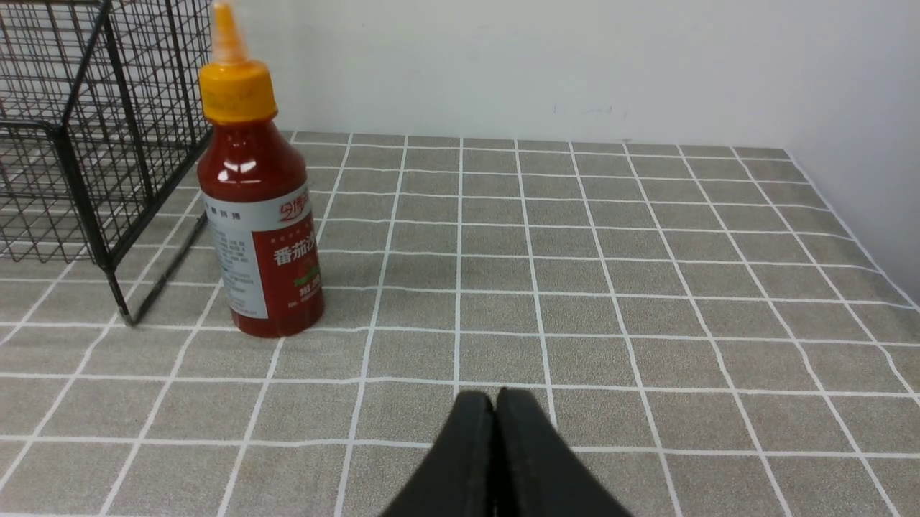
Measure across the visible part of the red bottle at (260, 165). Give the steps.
Actual size ≈ 5.1 cm
Endpoints: (199, 180), (302, 156)
Apparent size = √((302 - 199)² + (180 - 156)²) = 106 px
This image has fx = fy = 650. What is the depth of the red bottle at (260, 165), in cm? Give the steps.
Distance = focal length × actual size / apparent size = 650 × 5.1 / 106 = 31.3 cm
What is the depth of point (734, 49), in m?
0.576
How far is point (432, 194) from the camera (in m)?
0.529
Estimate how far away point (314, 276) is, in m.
0.374
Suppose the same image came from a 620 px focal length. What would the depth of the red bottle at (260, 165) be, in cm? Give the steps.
Distance = focal length × actual size / apparent size = 620 × 5.1 / 106 = 29.8 cm
